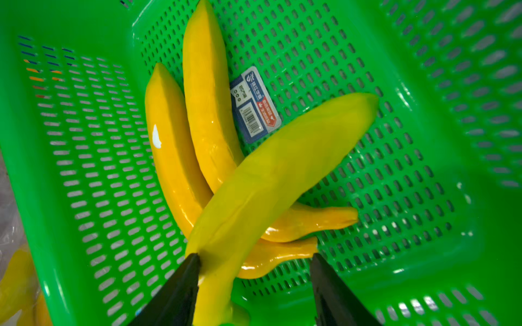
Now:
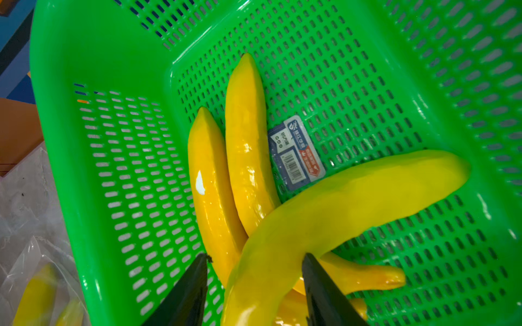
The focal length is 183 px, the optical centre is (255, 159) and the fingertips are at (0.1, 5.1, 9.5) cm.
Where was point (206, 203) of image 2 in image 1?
[163, 156]
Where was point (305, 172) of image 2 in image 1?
[262, 124]
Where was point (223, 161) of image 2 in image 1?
[182, 116]
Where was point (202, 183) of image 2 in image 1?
[158, 137]
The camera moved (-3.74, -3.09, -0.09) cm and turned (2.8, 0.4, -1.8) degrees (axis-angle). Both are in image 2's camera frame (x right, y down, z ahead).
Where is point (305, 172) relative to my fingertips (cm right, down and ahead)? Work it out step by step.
Match in image 1: (262, 124)
Lens distortion: small
Without the rotation = (262, 124) rotated by (-2.8, -0.4, 1.8) degrees = (262, 133)
Disparity in x = 262 - 305 = -43 px
Pixels from centre = 262 - 255 = 7 px
Depth = (focal length · move right - pixels from centre · move ahead) / disparity = (183 · (-3.74) - 7 · (-0.09)) / (-43) = (-684.42 - (-0.63)) / (-43) = -683.79 / (-43) = 15.9 cm
Right of the camera = (x - centre x) · depth / focal length = (305 - 255) · 15.9 / 183 = 4.3 cm
Down from the camera = (y - centre y) · depth / focal length = (172 - 159) · 15.9 / 183 = 1.1 cm
From the fingertips = (right, down, depth) - fingertips = (4.3, 1.1, 15.9) - (0.1, 5.1, 9.5) = (4.2, -4.0, 6.4) cm
Would the fingertips close on that exact spot? no
